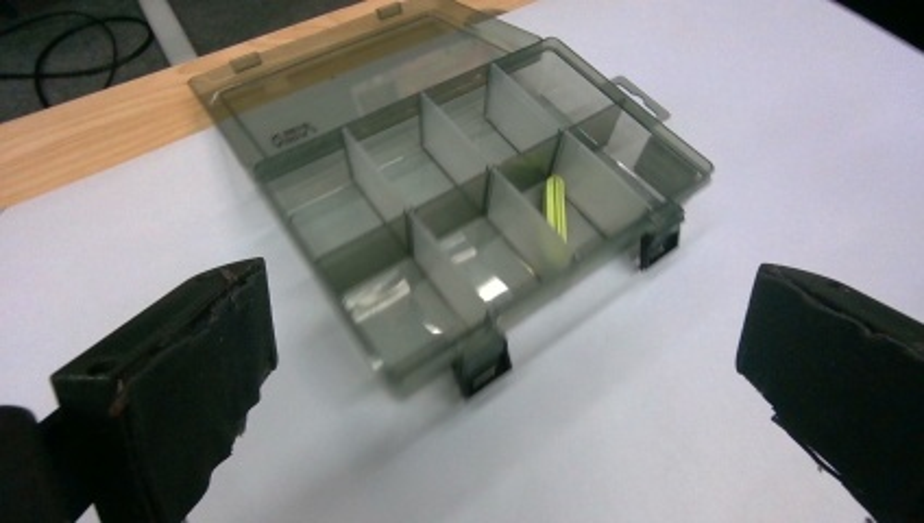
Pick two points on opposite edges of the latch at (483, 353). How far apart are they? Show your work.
Actual span ≈ 2.6 cm
Endpoints: (454, 375), (503, 340)
Span in the image = √((503 - 454)² + (375 - 340)²) = 60 px
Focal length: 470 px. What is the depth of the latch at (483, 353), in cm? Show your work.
Depth = focal length × actual span / span in the image = 470 × 2.6 / 60 = 20.4 cm
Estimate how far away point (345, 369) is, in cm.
22.1
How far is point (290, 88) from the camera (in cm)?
30.7
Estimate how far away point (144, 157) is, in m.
0.28
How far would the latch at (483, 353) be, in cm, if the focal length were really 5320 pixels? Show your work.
Depth = focal length × actual span / span in the image = 5320 × 2.6 / 60 = 230.5 cm
